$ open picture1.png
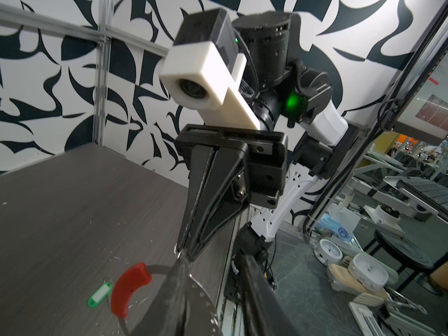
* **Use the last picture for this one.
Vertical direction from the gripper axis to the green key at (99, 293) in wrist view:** down
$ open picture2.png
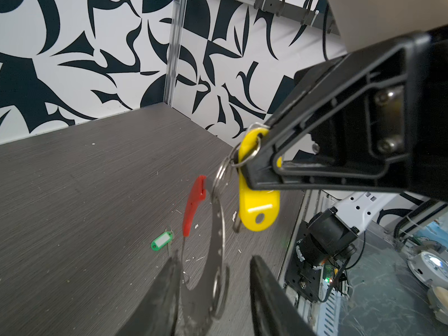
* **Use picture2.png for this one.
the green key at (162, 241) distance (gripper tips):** 34.3cm
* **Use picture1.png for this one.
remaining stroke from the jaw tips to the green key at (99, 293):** 17.6cm
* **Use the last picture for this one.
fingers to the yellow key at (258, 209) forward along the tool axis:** 1.1cm
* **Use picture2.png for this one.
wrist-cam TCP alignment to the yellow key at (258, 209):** right by 2.3cm, then up by 2.6cm
